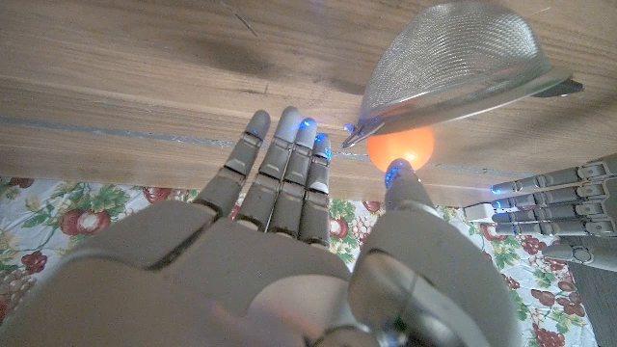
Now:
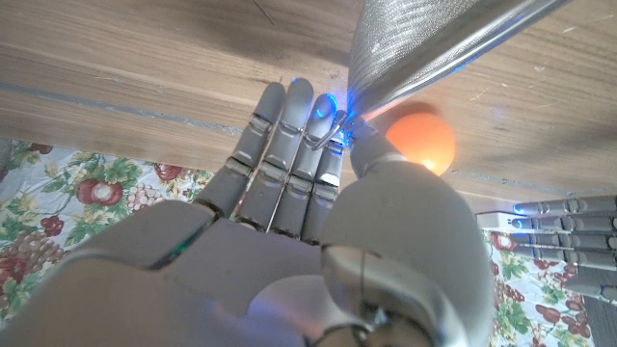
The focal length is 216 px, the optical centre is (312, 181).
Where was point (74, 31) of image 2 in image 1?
[63, 56]
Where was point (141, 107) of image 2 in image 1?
[129, 128]
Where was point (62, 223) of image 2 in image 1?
[45, 258]
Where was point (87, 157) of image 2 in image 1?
[71, 187]
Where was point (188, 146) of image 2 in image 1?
[177, 164]
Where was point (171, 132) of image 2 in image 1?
[159, 152]
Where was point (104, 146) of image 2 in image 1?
[89, 174]
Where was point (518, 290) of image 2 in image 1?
[512, 278]
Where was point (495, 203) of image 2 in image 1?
[480, 194]
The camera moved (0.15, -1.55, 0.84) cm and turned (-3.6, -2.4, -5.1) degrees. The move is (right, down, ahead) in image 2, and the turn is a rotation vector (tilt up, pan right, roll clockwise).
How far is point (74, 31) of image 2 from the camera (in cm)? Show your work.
Match in image 1: (63, 56)
Lens distortion: small, but non-square pixels can throw off triangulation
Depth ≈ 19.3 cm
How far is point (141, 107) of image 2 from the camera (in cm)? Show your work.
Match in image 1: (129, 128)
Lens distortion: small
Corrected for the turn = (129, 128) rotated by (3.6, 2.4, 5.1) degrees = (147, 100)
Parallax in y = 100 - 107 = -7 px, too small to triangulate
Depth ≈ 29.9 cm
